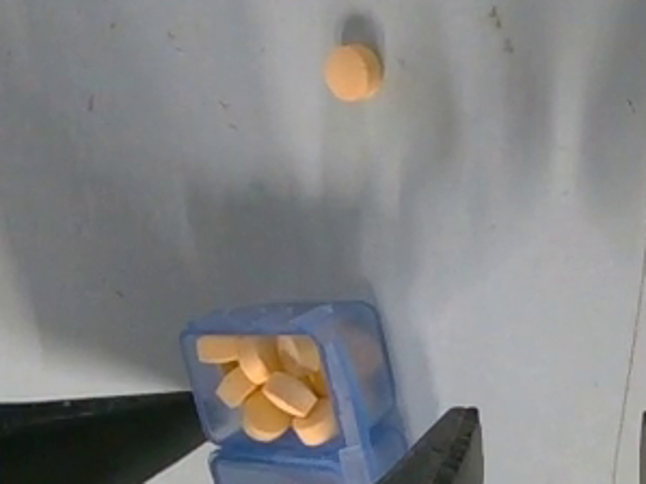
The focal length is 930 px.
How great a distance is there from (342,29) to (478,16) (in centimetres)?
3.0

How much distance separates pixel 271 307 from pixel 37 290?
0.280 ft

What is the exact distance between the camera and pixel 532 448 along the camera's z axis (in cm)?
18.3

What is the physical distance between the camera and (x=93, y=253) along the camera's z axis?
0.820 feet

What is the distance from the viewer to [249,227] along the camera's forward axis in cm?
21.4

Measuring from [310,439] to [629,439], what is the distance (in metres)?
0.064

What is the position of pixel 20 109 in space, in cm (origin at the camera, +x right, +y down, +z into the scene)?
(-6.9, -3.1, 25.1)

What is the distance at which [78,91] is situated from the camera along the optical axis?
0.236m

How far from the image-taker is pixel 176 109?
21.8 centimetres

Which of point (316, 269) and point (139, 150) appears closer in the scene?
point (316, 269)

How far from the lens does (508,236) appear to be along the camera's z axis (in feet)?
0.569

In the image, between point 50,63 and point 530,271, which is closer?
point 530,271

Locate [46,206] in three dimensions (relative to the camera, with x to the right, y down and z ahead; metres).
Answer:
(-0.065, -0.008, 0.255)

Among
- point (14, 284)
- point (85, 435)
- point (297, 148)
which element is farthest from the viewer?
point (14, 284)

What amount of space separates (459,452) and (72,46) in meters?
0.152

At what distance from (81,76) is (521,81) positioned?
11.2 cm

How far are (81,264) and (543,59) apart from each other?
0.139 m

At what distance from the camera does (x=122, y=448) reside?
0.228 meters

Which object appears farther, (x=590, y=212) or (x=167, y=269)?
(x=167, y=269)

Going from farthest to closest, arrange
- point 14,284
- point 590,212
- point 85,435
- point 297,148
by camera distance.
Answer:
point 14,284 → point 85,435 → point 297,148 → point 590,212

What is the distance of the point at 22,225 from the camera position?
0.865 feet

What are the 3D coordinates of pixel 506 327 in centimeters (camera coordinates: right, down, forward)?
(3.6, 1.7, 17.9)

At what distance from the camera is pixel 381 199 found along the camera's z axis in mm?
190
